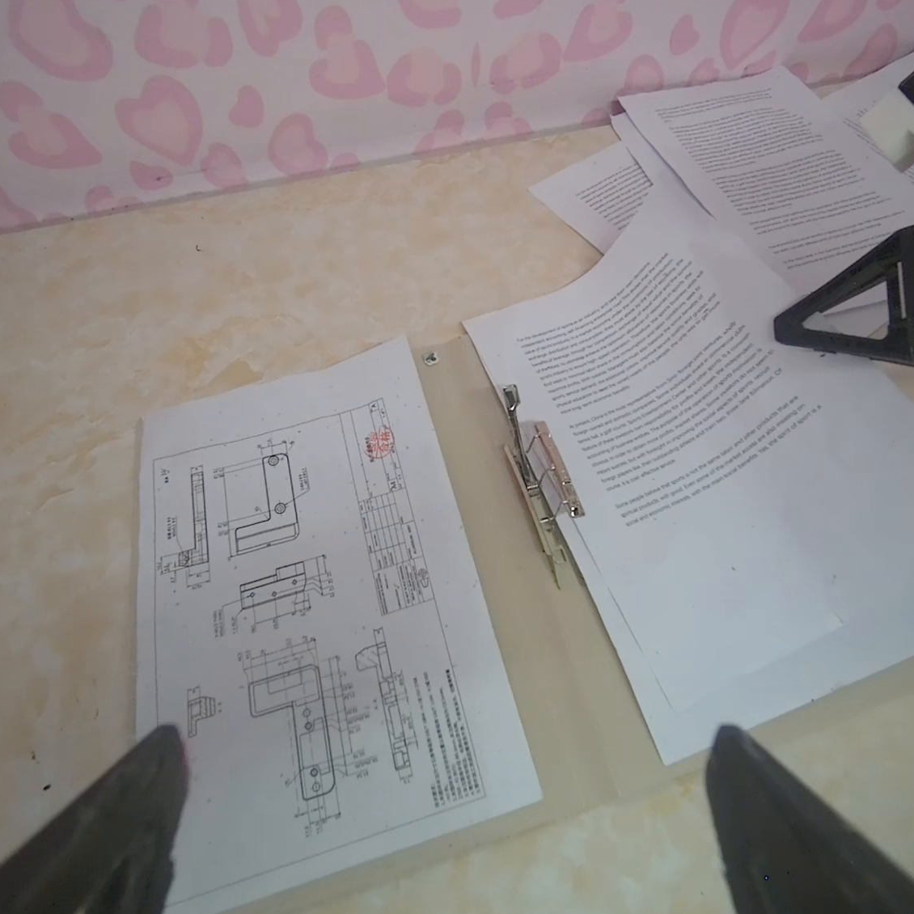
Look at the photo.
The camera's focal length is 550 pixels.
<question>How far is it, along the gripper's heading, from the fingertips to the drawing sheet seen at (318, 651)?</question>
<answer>Close to 18.0 cm.</answer>
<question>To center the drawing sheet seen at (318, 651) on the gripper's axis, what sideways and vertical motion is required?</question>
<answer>Move 7.3 cm left and 16.2 cm down.</answer>
